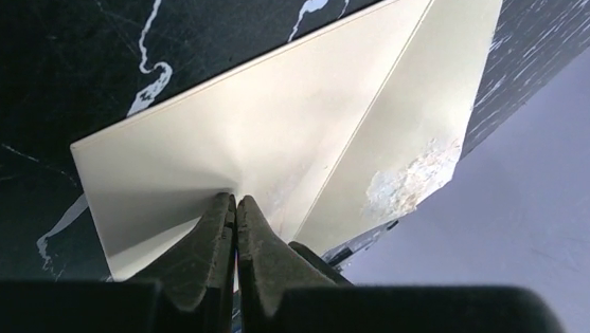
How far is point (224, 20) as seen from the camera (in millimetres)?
78

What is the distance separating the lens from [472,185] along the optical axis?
81.7 centimetres

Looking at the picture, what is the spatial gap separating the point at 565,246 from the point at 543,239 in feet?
0.095

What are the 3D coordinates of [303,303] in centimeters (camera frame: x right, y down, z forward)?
(0.1, 1.0, 3.4)

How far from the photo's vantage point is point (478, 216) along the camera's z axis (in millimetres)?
820

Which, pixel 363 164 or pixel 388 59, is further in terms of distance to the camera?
pixel 363 164

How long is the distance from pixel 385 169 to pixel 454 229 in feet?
2.176

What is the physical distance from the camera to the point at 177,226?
137 millimetres

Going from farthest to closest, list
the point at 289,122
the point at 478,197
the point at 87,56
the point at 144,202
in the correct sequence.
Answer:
the point at 478,197
the point at 289,122
the point at 144,202
the point at 87,56

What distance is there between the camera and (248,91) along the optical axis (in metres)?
0.102

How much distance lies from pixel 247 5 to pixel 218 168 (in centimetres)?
5.5

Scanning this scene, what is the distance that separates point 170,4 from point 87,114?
23 mm

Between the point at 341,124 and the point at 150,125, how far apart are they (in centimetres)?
9.0

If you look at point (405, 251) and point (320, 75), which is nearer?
point (320, 75)

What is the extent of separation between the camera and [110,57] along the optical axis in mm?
66

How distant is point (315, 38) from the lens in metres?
0.105

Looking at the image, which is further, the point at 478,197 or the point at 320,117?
the point at 478,197

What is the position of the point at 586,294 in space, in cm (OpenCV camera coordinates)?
(44.0, 19.3, 75.7)

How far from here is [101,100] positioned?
72 mm

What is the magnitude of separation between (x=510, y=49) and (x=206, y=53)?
25.6 centimetres

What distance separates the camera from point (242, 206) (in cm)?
12.7

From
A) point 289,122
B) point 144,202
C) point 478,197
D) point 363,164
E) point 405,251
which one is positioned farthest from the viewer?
point 405,251

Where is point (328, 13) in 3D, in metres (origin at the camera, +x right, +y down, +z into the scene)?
(0.007, -0.034, 0.102)
